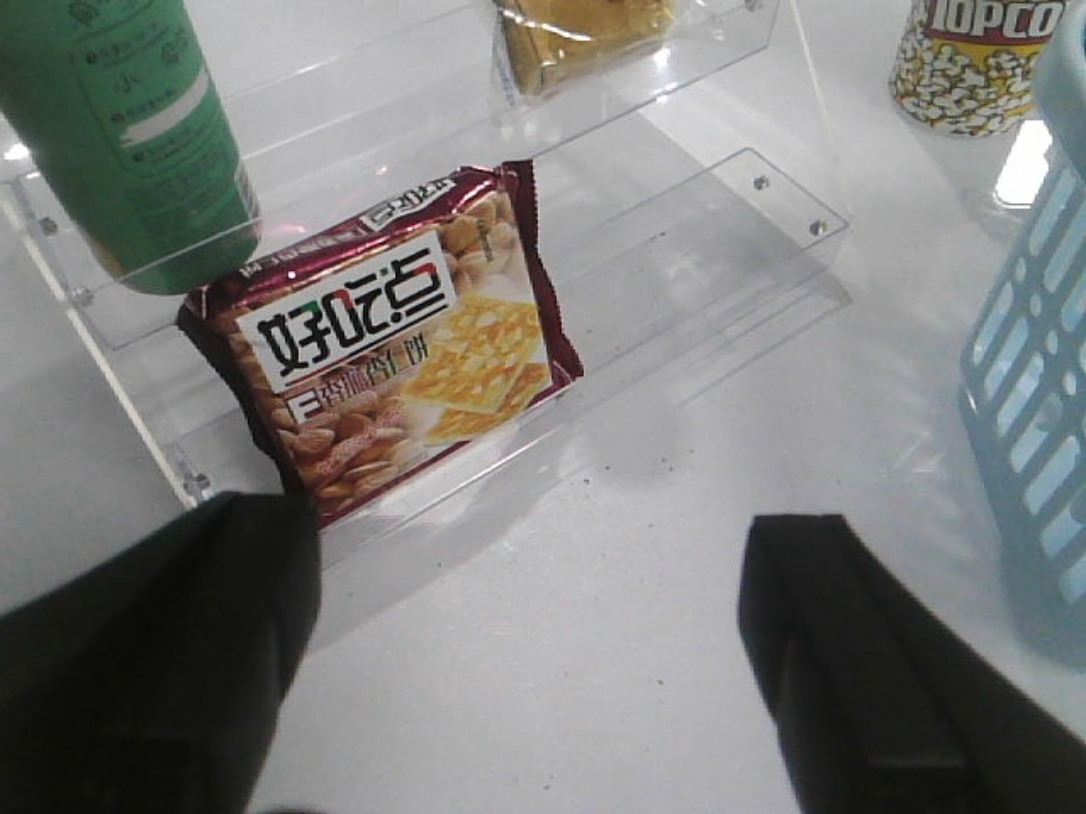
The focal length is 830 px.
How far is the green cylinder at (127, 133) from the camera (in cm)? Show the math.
Real size ≈ 6.3 cm
Opposite edges: (38, 167), (218, 100)
Size in pixels = √((218 − 38)² + (167 − 100)²) = 192 px
Depth = focal length × real size / size in pixels = 830 × 6.3 / 192 = 27.2 cm
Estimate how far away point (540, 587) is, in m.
0.364
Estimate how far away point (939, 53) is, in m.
0.501
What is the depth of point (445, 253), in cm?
32.4
